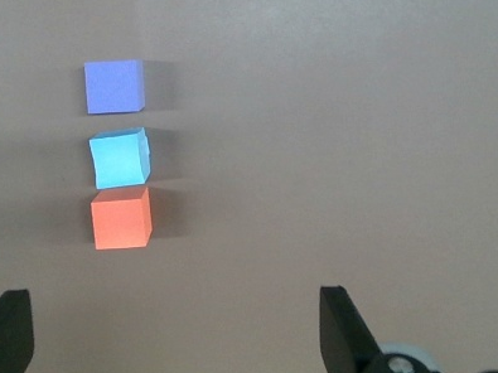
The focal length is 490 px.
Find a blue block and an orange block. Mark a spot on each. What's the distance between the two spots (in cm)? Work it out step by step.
Blue block: pixel (120, 151), depth ≈ 59.3 cm
Orange block: pixel (120, 211), depth ≈ 58.9 cm
Offset in the image plane ≈ 7.1 cm
Depth offset = 59.3 − 58.9 = 0.4 cm
Straight-line distance = √(offset in the image plane² + depth offset²) = √(7.1² + 0.4²) = 7.1 cm
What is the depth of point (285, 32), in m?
0.620
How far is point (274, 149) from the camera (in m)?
0.642
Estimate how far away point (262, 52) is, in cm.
62.4
